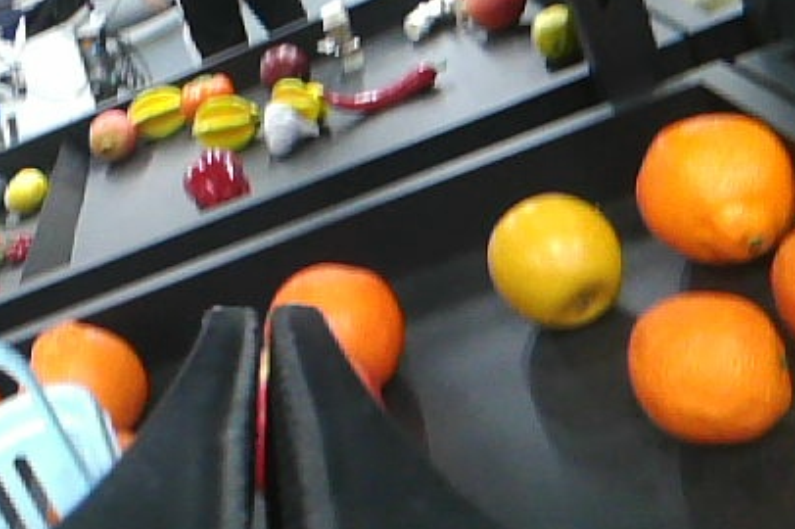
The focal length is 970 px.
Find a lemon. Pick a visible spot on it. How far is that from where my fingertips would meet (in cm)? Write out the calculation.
Where the fingertips would meet: pixel (259, 385), depth: about 12.0 cm
Lemon: pixel (553, 257), depth: about 60.8 cm
Ahead = object depth - fingertip depth = 60.8 - 12.0 = 48.8 cm
Right of the fingertips: about 18.3 cm
Down from the fingertips: about 4.1 cm
Total distance = sqrt(ahead^2 + right^2 + down^2) = sqrt(48.8^2 + 18.3^2 + 4.1^2) = 52.3 cm
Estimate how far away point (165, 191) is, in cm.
128.3
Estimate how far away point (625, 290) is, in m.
0.652
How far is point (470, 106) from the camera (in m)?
1.100
